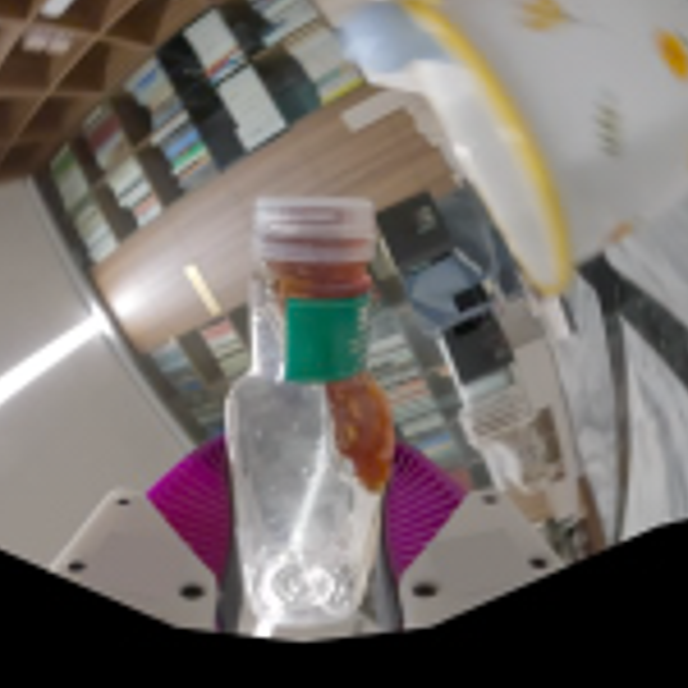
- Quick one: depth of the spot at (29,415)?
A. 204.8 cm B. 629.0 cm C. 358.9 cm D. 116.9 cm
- A
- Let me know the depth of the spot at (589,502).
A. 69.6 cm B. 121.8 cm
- A
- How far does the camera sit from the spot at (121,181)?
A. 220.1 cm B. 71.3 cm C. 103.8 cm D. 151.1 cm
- A
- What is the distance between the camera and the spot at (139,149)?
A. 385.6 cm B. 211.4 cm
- B
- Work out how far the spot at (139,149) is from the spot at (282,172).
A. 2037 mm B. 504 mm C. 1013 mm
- C
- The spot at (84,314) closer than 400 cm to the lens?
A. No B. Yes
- B
